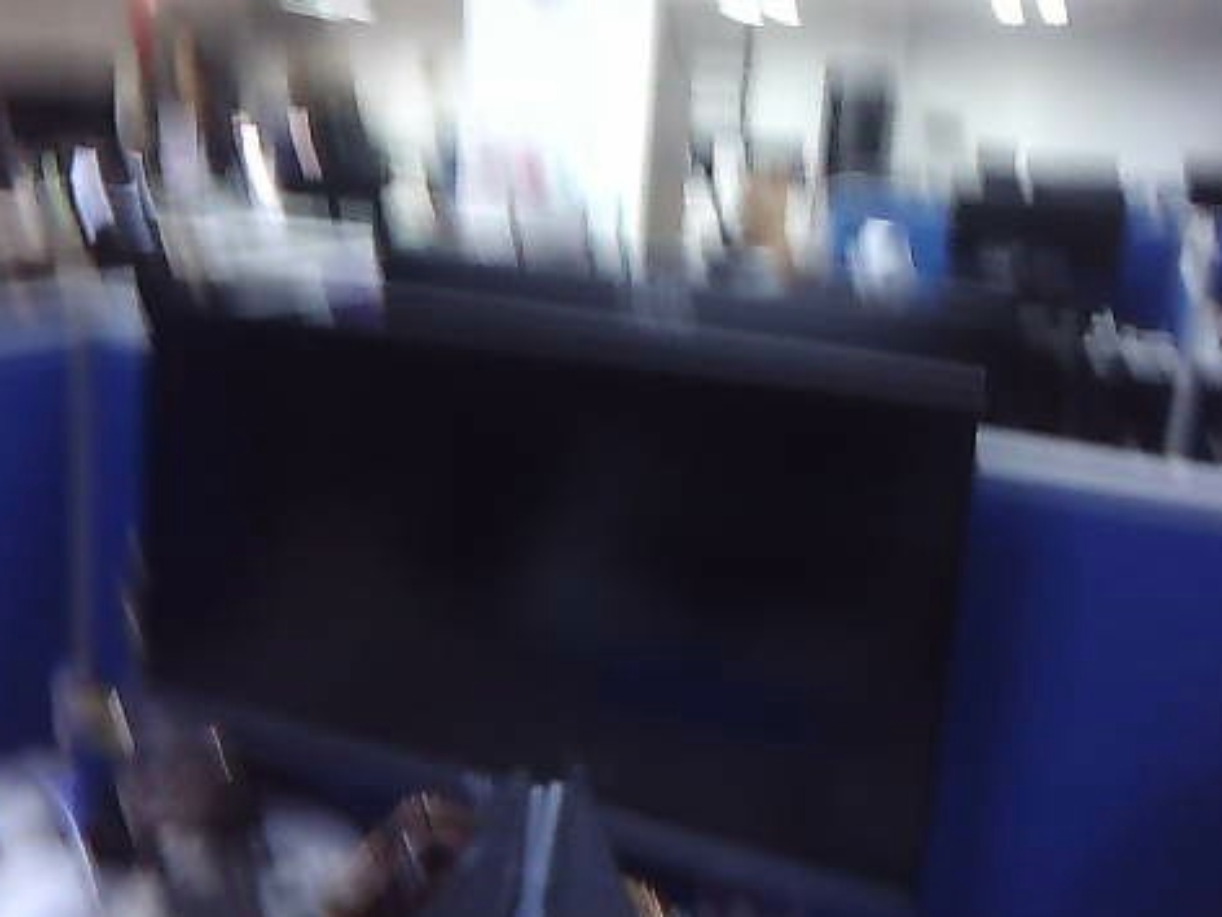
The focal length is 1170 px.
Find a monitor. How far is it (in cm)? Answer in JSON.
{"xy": [565, 576], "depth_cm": 79.8}
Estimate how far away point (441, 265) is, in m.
1.323
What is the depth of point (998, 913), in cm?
86.3
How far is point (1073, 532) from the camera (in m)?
0.798
